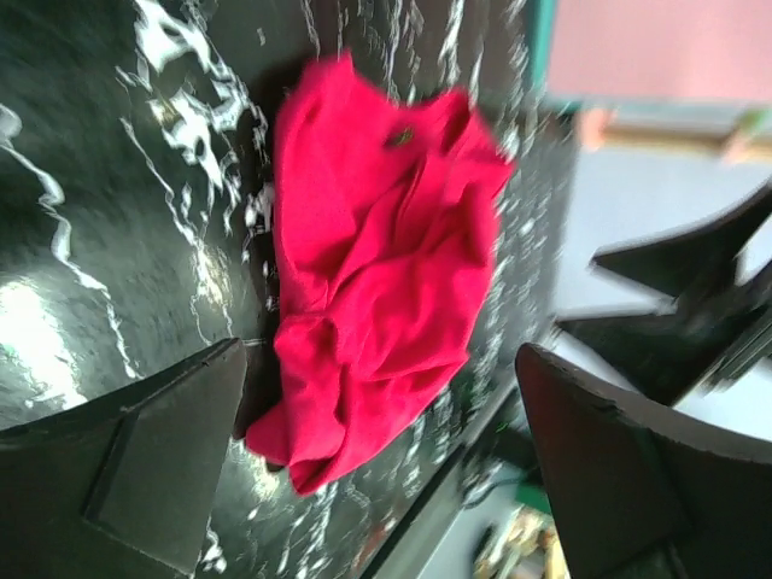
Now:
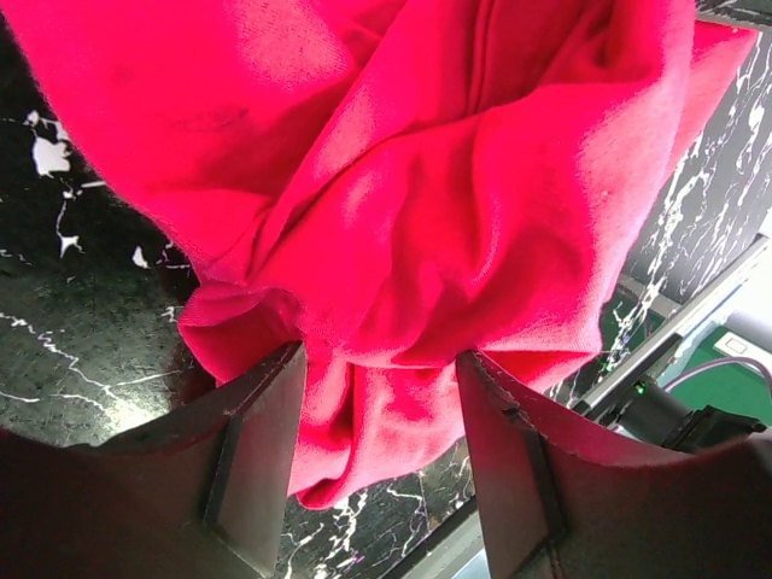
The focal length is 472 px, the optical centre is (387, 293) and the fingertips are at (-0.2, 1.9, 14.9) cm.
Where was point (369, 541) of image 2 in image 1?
[335, 541]
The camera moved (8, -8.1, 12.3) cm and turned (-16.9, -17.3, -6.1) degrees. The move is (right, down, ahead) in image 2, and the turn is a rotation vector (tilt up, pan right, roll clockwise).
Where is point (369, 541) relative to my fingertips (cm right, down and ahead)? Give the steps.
Match in image 1: (335, 541)
Lens distortion: small
Without the rotation = (335, 541) rotated by (16.9, 17.3, 6.1) degrees = (461, 385)
Disparity in y = 385 - 541 = -156 px
Pixels from centre = 385 - 293 = 92 px
Depth = (focal length · move down - pixels from centre · move ahead) / disparity = (472 · (-8.1) - 92 · 12.3) / (-156) = (-3823.2 - 1131.6) / (-156) = -4954.8 / (-156) = 31.8 cm
Right of the camera = (x - centre x) · depth / focal length = (369 - 387) · 31.8 / 472 = -1.2 cm
Down from the camera = (y - centre y) · depth / focal length = (541 - 293) · 31.8 / 472 = 16.7 cm
Offset = (right, down, depth) - fingertips = (-1.2, 16.7, 31.8) - (-0.2, 1.9, 14.9) = (-1.0, 14.8, 16.9) cm
Between the fingers? no
